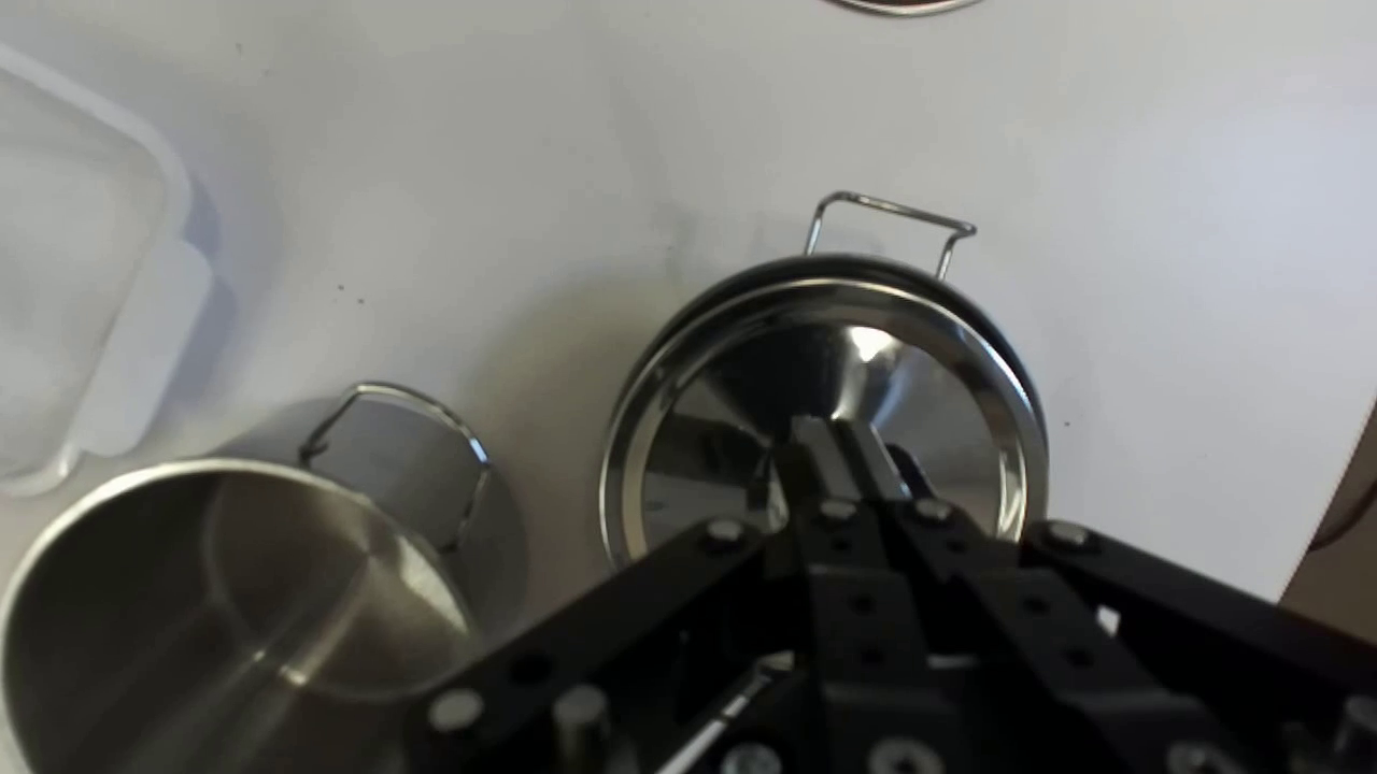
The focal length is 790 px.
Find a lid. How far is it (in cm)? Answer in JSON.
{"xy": [834, 337], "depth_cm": 17.8}
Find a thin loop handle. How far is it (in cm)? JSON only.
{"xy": [963, 229], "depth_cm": 20.5}
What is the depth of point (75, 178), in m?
0.20
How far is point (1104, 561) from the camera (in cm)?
11.5
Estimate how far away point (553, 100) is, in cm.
19.8
